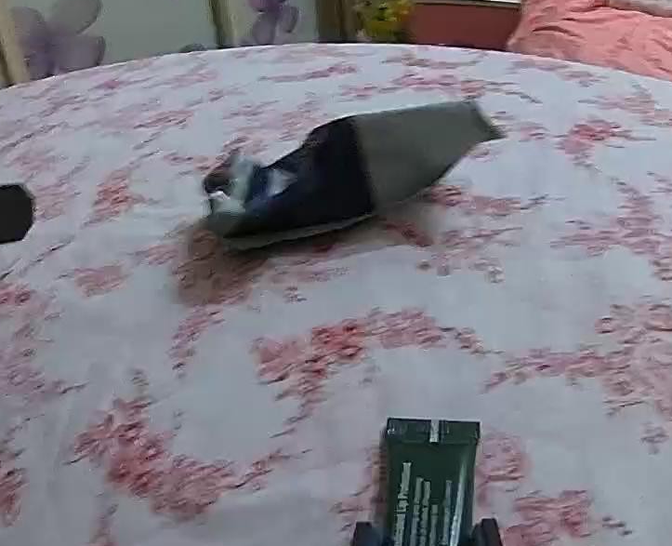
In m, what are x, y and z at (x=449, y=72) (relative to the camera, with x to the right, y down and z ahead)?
(0.070, -0.137, 0.362)

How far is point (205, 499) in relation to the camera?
137 millimetres

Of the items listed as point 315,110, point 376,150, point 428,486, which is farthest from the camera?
point 315,110

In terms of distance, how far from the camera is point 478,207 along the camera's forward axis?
0.225 m

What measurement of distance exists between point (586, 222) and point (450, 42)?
1.974m

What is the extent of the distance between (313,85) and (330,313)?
8.83 inches

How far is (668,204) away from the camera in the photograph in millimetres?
221

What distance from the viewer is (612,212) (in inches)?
8.56

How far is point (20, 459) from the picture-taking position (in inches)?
6.11

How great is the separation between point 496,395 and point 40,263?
209 mm

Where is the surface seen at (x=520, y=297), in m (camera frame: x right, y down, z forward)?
(0.060, 0.007, 0.182)

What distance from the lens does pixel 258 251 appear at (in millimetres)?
219

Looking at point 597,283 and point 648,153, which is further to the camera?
point 648,153

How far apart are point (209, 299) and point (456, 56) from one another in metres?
0.284

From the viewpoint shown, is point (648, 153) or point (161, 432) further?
point (648, 153)

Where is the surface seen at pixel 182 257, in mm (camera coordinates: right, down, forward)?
(-61, -8, 223)

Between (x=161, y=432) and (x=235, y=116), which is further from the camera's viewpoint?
(x=235, y=116)

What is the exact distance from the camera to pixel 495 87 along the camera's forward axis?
335mm

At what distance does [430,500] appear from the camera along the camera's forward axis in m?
0.117

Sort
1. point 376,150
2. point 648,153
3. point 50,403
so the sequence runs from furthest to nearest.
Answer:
point 648,153
point 376,150
point 50,403

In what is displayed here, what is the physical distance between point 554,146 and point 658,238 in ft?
0.270

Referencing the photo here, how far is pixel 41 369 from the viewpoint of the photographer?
186 mm

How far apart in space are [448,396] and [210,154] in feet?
0.655
